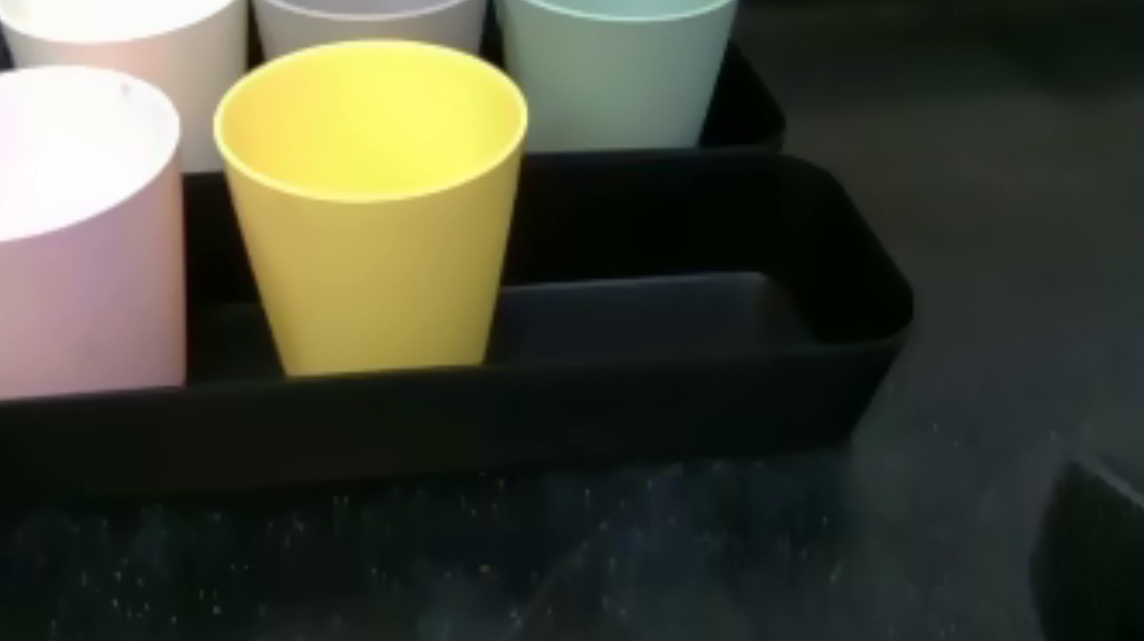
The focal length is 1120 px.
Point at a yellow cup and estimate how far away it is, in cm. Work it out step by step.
Pixel: (370, 129)
Edges: (365, 41), (387, 368)
Apparent size = sqrt((387 - 365)**2 + (368 - 41)**2) = 328 px
Actual size ~ 8.6 cm
Depth = focal length * actual size / apparent size = 1120 * 8.6 / 328 = 29.4 cm
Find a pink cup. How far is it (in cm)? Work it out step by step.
Pixel: (15, 174)
Edges: (6, 74), (32, 393)
Apparent size = sqrt((32 - 6)**2 + (393 - 74)**2) = 320 px
Actual size ~ 8.1 cm
Depth = focal length * actual size / apparent size = 1120 * 8.1 / 320 = 28.4 cm
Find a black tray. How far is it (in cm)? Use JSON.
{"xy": [704, 311], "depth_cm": 33.8}
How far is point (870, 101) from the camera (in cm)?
44.5
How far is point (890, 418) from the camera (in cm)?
30.5
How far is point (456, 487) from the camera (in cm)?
28.6
